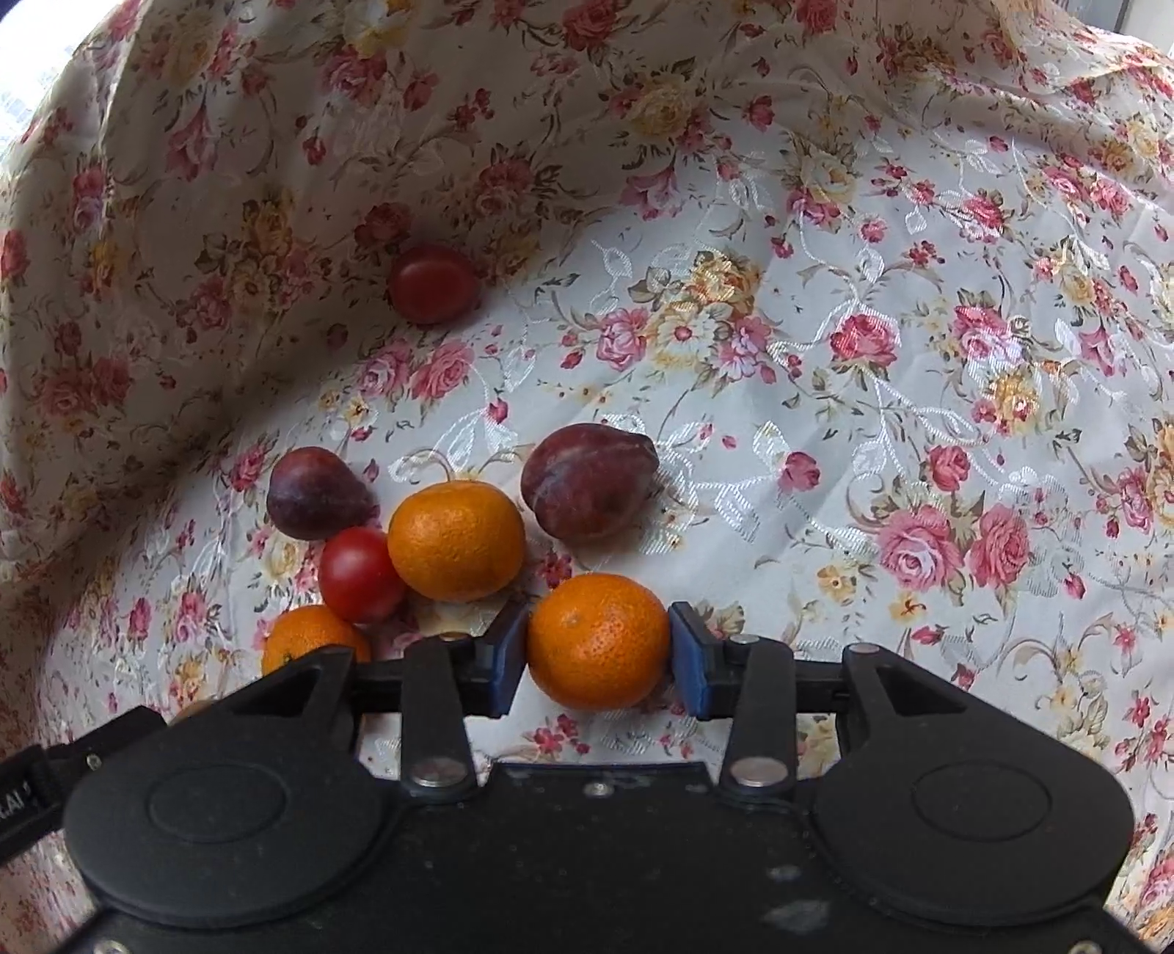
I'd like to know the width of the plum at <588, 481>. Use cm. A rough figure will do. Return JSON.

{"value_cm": 4}

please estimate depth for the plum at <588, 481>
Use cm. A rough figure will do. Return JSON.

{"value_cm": 16}

